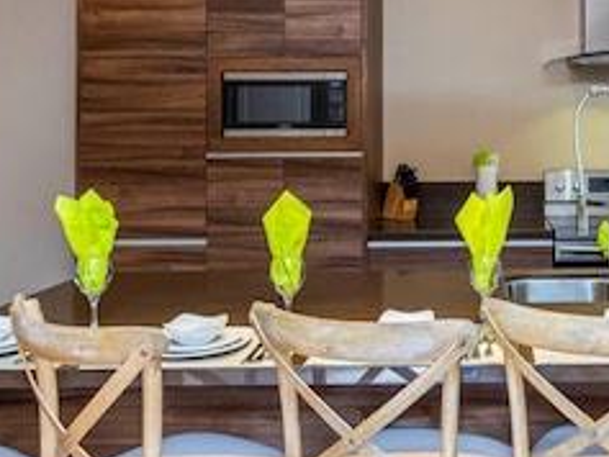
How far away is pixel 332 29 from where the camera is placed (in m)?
3.92

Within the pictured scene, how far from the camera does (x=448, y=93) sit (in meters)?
4.46

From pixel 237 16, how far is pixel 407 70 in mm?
1015

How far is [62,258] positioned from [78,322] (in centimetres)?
275

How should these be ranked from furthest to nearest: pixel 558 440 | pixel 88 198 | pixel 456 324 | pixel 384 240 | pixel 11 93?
1. pixel 11 93
2. pixel 384 240
3. pixel 88 198
4. pixel 558 440
5. pixel 456 324

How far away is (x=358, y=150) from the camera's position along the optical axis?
3.92 metres

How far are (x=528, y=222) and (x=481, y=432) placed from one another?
8.61 ft

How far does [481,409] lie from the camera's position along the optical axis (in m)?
1.95

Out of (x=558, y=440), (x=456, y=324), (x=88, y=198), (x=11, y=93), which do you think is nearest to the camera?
(x=456, y=324)

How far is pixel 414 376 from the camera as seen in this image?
1.63 m

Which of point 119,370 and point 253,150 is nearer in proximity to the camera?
point 119,370

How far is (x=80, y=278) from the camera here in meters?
2.06

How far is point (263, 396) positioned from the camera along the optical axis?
6.68 ft

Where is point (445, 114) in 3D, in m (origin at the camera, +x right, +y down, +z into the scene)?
(0.79, -0.64, 4.47)

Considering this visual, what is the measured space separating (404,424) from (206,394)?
471mm

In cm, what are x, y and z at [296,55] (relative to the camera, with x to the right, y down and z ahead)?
(-2, -83, 396)

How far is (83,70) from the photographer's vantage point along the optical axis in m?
4.14

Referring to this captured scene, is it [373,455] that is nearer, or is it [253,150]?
[373,455]

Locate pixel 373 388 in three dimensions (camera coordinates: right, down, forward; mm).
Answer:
(169, 367, 1918)

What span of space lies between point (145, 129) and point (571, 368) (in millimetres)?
2925

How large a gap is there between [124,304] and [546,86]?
2.84m

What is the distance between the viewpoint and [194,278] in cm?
285

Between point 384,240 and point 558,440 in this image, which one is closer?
point 558,440
